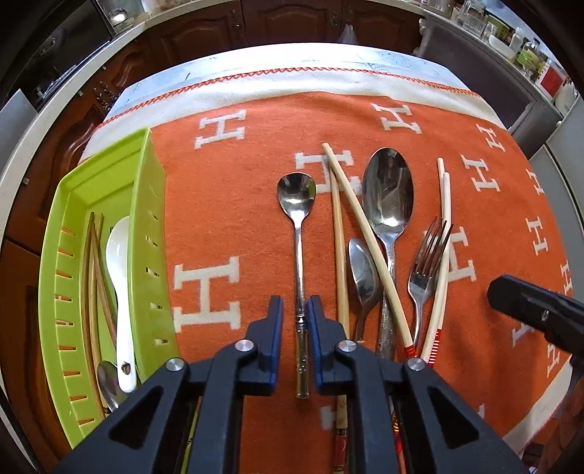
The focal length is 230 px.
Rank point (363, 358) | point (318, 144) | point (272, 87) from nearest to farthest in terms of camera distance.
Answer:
point (363, 358)
point (318, 144)
point (272, 87)

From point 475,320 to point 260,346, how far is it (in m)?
0.155

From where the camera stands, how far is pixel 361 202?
0.149 meters

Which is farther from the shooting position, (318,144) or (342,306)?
(318,144)

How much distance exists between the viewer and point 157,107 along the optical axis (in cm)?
20.4

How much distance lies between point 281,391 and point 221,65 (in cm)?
39.4

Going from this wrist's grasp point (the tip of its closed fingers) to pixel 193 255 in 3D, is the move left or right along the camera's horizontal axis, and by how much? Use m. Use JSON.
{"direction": "left", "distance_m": 0.065}

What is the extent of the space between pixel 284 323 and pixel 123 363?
3.83 inches

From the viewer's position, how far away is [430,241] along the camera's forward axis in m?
0.138

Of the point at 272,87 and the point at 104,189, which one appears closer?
the point at 104,189

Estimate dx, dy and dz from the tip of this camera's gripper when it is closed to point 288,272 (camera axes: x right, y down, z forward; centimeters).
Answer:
(-0.1, -2.0, 0.5)

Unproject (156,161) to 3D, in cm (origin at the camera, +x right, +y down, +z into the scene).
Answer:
(-10.5, -6.7, 14.4)

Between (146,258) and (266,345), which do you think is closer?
(266,345)

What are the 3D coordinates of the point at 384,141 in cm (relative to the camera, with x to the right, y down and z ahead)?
(8.4, -9.4, 17.1)

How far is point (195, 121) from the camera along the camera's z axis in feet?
0.611

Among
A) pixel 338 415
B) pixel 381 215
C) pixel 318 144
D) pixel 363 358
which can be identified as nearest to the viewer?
pixel 363 358

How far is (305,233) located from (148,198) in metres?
0.107

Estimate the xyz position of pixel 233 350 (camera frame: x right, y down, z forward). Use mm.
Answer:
(-21, 39, 75)

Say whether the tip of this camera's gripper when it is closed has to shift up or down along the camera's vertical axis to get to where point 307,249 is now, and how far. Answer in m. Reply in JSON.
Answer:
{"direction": "up", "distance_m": 0.033}

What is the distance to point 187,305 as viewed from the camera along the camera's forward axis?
0.129 meters

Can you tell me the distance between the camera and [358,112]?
18.2 cm

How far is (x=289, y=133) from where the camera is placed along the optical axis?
0.570ft

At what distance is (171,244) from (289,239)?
0.275ft

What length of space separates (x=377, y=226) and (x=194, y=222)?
124 mm

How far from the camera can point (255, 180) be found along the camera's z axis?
0.519 ft

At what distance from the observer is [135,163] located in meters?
0.146

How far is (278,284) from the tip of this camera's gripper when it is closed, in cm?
1.5
